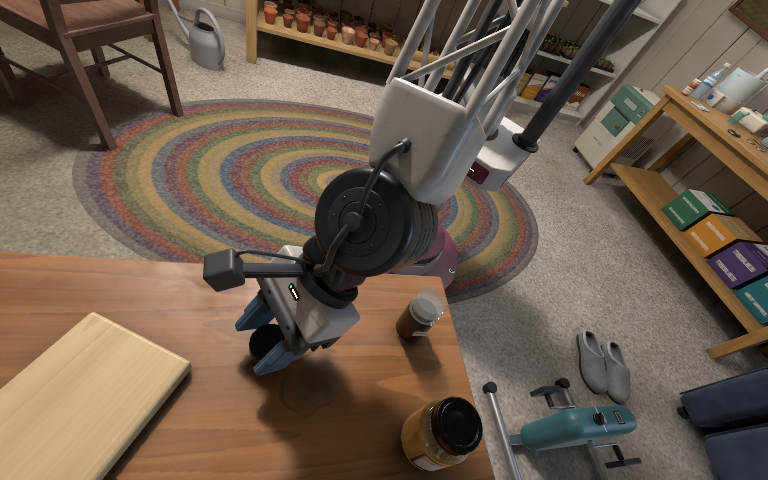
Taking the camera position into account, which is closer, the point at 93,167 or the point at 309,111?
the point at 93,167

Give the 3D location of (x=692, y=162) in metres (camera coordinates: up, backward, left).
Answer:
(0.542, -2.344, -2.156)

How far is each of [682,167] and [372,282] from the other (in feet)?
9.609

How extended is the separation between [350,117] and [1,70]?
154.2 cm

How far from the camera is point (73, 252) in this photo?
1.126 meters

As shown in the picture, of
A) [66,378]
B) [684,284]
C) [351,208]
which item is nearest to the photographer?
[351,208]

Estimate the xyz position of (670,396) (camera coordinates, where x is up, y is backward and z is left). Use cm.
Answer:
(-69.4, -148.7, -127.0)

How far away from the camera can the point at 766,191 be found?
1.581 metres

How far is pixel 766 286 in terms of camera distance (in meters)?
1.640

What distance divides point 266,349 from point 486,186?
0.768 m

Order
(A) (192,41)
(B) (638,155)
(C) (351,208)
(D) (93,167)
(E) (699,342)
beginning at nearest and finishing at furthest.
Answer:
1. (C) (351,208)
2. (D) (93,167)
3. (E) (699,342)
4. (A) (192,41)
5. (B) (638,155)

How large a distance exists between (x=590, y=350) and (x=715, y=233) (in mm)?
1147

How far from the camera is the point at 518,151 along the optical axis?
1005 mm

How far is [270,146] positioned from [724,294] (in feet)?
8.088

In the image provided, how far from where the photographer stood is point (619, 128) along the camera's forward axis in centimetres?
242.6

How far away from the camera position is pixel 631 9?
2.475 feet

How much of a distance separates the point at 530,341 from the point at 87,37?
206.2cm

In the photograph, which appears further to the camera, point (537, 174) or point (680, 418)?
point (537, 174)

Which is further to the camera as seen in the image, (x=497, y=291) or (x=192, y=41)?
(x=192, y=41)

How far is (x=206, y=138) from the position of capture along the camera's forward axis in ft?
5.405

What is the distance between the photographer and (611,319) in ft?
5.527

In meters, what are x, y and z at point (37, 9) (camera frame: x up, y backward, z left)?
(0.791, -1.150, 1.188)

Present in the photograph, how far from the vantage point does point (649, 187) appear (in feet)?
7.497
